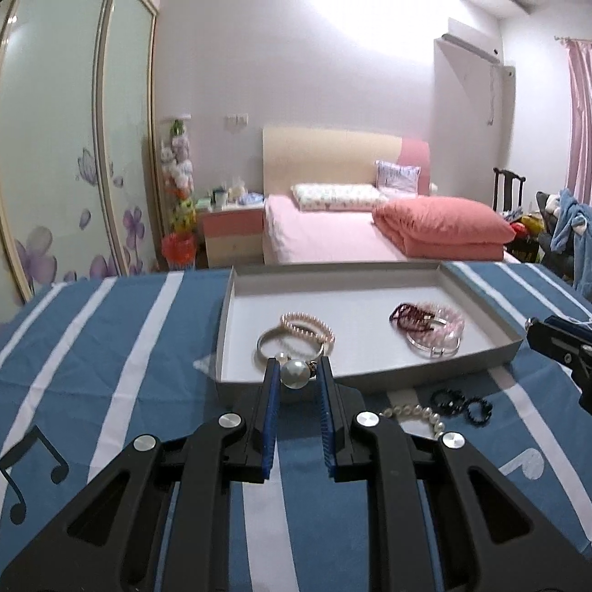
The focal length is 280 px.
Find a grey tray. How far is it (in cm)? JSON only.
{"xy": [353, 297], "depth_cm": 37.7}
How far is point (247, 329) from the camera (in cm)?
31.5
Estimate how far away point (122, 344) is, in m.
0.281
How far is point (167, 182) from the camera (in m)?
1.819
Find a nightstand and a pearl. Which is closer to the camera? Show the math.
Nightstand: pixel (234, 229), depth ≈ 194.6 cm
Pearl: pixel (295, 373), depth ≈ 12.8 cm
Compare the depths: 12.8 < 194.6
Answer: pearl
